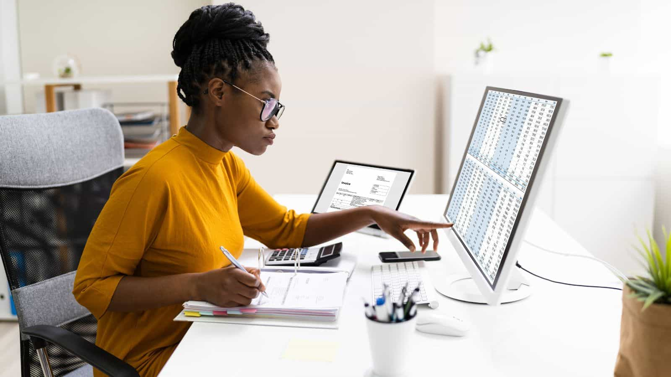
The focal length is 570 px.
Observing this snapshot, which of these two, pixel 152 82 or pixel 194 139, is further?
pixel 152 82

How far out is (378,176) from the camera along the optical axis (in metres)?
1.68

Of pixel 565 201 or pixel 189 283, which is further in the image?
pixel 565 201

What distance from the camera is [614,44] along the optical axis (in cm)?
324

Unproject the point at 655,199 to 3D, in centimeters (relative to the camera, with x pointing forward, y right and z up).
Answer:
(313, 175, -6)

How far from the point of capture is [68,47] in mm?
3102

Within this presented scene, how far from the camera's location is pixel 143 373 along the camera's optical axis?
1.14 meters

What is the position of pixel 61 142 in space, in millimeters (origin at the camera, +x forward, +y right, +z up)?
(1380, -658, 111)

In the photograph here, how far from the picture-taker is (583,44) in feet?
10.7

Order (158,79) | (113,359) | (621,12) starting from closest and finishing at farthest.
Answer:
1. (113,359)
2. (158,79)
3. (621,12)

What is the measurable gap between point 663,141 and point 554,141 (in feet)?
8.56

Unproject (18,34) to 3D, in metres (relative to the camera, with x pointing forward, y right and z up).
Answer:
(3.09, -1.70, 0.83)

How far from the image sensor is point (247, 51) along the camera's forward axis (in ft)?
4.12

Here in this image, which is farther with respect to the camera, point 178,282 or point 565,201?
point 565,201

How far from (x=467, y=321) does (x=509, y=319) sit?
0.29 ft

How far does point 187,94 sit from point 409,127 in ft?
6.54

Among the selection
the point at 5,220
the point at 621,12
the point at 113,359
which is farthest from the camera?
the point at 621,12

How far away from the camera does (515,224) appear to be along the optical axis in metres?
0.98

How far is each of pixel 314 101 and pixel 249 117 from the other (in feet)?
6.19

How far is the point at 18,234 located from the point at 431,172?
2.27 meters

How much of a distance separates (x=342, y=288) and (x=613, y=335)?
52cm

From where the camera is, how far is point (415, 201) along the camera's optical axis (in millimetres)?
2107

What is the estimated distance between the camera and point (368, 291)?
1.27 m
